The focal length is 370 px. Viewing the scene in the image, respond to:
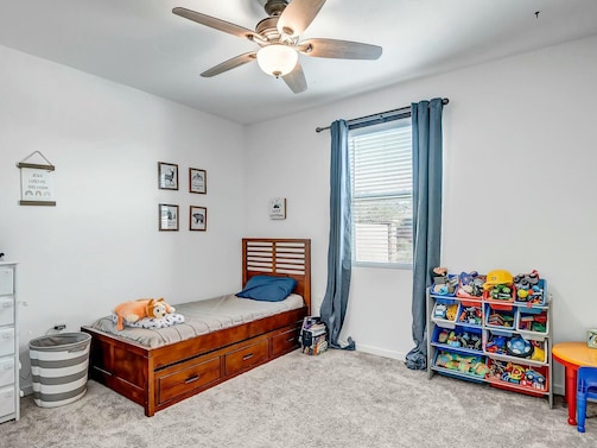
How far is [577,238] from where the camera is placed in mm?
2750

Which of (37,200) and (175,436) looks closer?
(175,436)

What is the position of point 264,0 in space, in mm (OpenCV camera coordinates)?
(-206, -1313, 2184)

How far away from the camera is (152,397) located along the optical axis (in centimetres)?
243

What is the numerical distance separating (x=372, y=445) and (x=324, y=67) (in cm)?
280

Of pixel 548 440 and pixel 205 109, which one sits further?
pixel 205 109

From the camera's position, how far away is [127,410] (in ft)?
8.15

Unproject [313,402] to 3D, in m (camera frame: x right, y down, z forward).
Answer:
(0.11, 1.30, 2.64)

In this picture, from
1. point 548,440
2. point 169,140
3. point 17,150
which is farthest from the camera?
point 169,140

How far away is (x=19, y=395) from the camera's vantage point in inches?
94.2

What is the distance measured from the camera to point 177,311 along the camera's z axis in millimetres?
3408

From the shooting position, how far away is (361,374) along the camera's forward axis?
315cm

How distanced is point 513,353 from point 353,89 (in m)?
2.67

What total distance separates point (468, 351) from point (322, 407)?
4.07ft

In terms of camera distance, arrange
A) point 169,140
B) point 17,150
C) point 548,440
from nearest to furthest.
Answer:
point 548,440, point 17,150, point 169,140

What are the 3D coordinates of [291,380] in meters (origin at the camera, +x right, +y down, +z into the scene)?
(-0.06, 1.31, 3.02)

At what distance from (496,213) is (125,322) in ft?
10.3

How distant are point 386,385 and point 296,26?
2627 millimetres

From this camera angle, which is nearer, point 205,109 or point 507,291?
point 507,291

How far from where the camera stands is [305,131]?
13.8ft

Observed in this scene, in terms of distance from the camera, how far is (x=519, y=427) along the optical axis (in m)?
2.30

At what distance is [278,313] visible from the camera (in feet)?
11.9

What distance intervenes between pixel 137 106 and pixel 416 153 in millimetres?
2685
